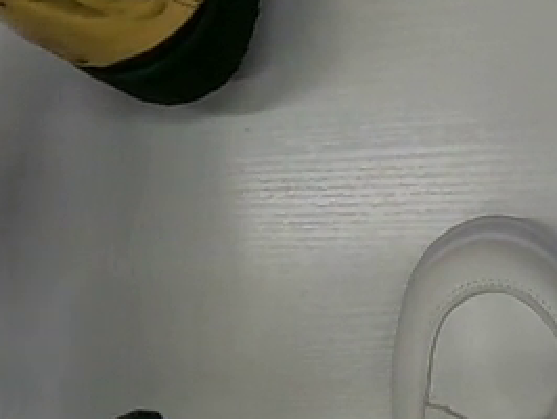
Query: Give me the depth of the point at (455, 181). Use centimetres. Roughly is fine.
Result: 32 cm
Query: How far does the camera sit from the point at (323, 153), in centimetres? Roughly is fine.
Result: 34 cm
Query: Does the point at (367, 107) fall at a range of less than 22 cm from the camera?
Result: Nope
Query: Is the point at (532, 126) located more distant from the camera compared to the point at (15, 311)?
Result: Nope
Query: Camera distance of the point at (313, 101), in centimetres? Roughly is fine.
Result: 34 cm
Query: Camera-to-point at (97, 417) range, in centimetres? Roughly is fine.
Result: 38 cm
